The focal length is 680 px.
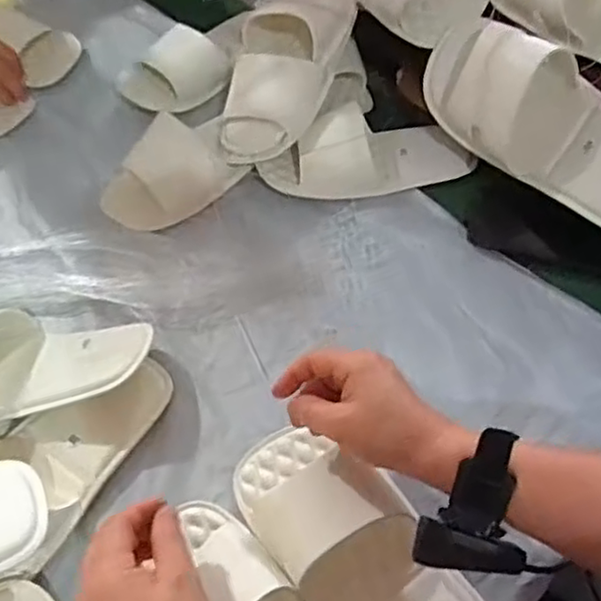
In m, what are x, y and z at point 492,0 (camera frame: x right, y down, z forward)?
(0.194, -0.301, 0.677)

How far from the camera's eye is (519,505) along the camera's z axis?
431 millimetres

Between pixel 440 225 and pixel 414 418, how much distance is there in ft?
0.938

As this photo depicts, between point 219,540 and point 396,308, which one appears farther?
point 396,308

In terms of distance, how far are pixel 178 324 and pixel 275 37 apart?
1.025ft

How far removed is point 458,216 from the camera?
0.675 meters

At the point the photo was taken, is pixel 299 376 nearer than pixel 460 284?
Yes

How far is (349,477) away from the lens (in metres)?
0.499

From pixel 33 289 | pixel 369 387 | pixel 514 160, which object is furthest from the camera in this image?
pixel 33 289

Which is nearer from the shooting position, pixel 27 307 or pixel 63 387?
pixel 63 387

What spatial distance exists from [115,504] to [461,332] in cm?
32.8

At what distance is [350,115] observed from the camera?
27.54 inches

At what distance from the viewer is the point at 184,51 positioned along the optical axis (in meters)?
0.796

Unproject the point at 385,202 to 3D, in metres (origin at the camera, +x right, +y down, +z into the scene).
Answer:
(0.087, -0.099, 0.690)

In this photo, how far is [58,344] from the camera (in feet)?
2.065

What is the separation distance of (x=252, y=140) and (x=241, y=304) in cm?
17.9

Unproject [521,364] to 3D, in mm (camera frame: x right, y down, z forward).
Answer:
(193, 56, 578)

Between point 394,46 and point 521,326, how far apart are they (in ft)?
1.148

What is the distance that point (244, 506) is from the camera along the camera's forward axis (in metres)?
0.538

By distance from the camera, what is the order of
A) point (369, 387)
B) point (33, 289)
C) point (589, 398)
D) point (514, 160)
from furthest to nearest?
1. point (33, 289)
2. point (514, 160)
3. point (589, 398)
4. point (369, 387)

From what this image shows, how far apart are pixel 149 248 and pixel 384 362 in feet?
1.075

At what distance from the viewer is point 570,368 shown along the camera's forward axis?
0.575 meters

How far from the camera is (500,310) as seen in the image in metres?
0.616
